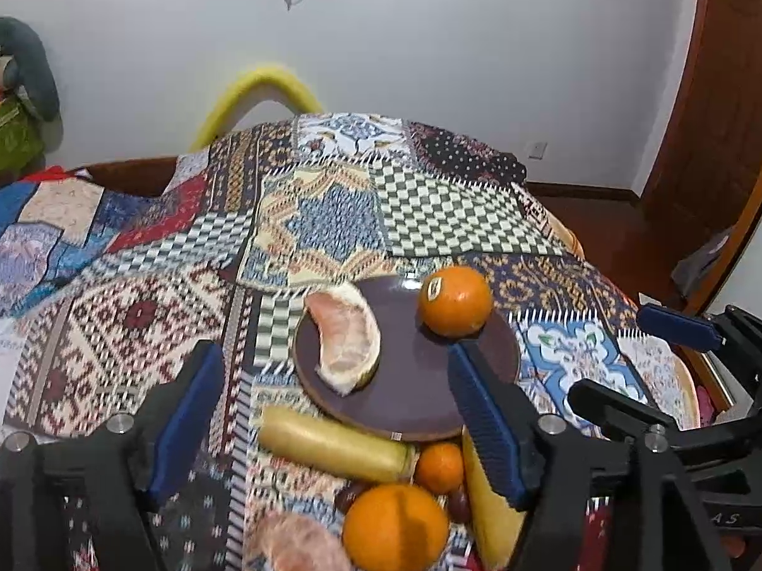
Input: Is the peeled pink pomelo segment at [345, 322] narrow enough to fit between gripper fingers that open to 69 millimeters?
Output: Yes.
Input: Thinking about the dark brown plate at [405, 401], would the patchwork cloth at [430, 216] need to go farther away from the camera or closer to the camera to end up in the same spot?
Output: Closer.
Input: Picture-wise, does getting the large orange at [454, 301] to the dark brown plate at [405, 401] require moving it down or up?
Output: Down.
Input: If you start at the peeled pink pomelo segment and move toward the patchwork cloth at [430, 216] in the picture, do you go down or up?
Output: Up.
